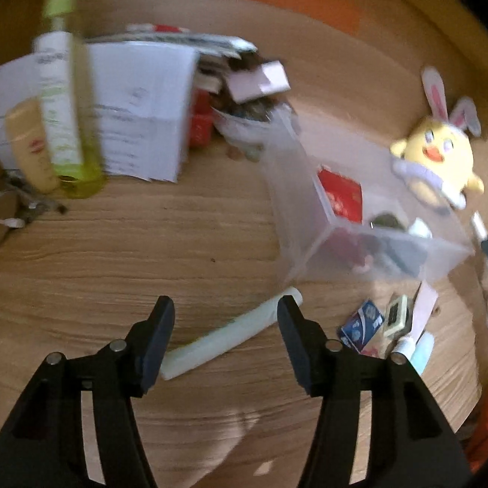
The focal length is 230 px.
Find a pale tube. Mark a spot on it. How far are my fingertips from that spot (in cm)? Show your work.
Where the fingertips would meet: pixel (225, 302), depth: about 13.1 cm
Pale tube: pixel (190, 356), depth: about 12.2 cm
Ahead = object depth - fingertip depth = 12.2 - 13.1 = -0.9 cm
Right of the fingertips: about -2.1 cm
Down from the fingertips: about 3.2 cm
Straight-line distance = sqrt(ahead^2 + right^2 + down^2) = sqrt((-0.9)^2 + (-2.1)^2 + 3.2^2) = 3.9 cm
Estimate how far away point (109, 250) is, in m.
0.166
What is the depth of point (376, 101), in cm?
29.2
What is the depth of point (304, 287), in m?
0.177
